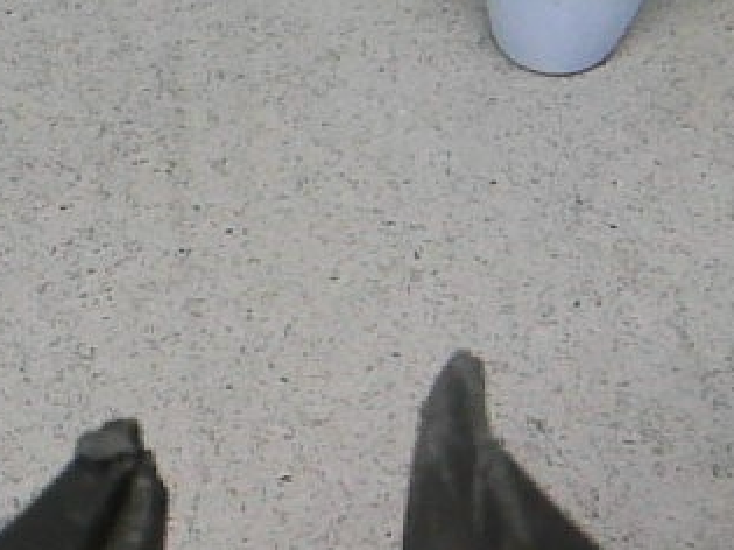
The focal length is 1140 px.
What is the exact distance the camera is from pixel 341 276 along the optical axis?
0.43 metres

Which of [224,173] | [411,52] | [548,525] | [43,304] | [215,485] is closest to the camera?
[548,525]

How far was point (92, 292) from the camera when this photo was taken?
42.9 centimetres

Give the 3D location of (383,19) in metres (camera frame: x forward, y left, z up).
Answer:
(0.508, -0.007, 0.114)

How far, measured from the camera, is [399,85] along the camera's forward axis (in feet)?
1.60

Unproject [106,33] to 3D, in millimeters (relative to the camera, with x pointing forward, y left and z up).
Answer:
(505, 117, 108)

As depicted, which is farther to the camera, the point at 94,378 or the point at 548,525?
the point at 94,378

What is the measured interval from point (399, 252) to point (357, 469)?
0.297 ft

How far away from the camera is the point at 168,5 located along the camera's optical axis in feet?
1.69

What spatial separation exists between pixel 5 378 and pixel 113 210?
8.1 centimetres

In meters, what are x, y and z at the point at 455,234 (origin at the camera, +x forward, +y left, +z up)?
(0.443, -0.034, 0.016)

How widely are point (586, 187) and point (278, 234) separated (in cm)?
12.3

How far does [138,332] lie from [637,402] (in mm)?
180

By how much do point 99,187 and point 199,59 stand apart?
3.10 inches

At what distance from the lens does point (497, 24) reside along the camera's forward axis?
1.581ft

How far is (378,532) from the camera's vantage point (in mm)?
378

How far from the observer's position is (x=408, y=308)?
0.42 m

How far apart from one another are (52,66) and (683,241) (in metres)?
0.28

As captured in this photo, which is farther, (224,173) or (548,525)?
(224,173)

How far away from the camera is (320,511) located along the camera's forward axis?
382 millimetres

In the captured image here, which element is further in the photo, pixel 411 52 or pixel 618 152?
pixel 411 52

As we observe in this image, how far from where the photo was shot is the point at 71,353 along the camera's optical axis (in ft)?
1.36

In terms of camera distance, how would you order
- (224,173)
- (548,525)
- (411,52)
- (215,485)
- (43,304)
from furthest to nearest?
(411,52) → (224,173) → (43,304) → (215,485) → (548,525)
